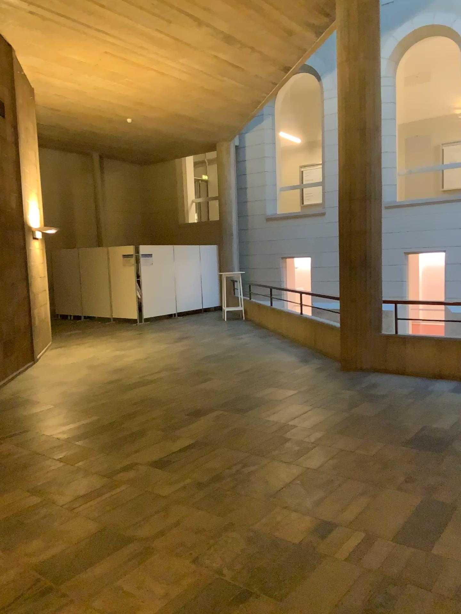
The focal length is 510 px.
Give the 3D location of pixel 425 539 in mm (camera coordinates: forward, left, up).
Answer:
(2713, -1039, -1274)

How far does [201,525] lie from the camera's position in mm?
2926

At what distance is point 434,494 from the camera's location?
3209 millimetres

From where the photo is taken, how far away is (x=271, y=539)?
9.06 feet

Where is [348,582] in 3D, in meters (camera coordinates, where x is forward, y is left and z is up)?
(2.39, -0.56, -1.33)

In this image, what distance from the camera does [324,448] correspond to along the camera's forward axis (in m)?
4.02

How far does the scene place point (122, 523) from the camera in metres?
2.98

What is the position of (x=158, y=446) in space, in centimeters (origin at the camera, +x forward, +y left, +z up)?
(416, 58, -119)

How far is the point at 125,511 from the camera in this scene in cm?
312

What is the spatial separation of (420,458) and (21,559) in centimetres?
274

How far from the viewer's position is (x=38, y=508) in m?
3.19

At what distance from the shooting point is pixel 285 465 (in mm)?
3732

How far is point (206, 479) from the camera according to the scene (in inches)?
139

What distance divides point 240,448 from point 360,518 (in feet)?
4.31
